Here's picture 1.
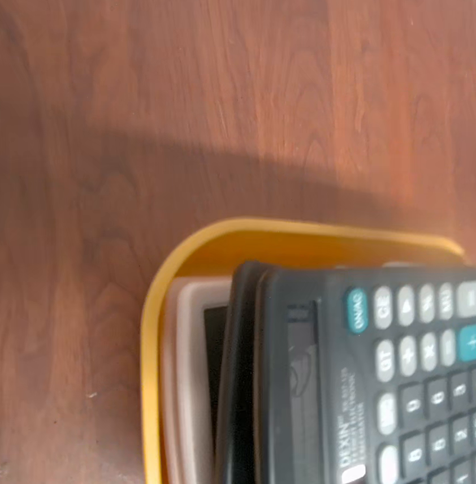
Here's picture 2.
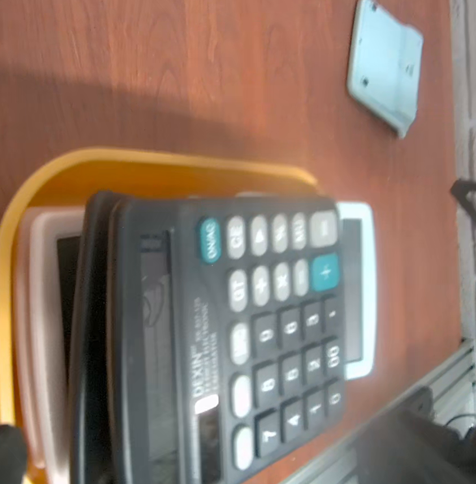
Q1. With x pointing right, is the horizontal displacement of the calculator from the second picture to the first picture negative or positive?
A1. Positive.

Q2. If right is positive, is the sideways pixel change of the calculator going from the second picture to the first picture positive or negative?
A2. Positive.

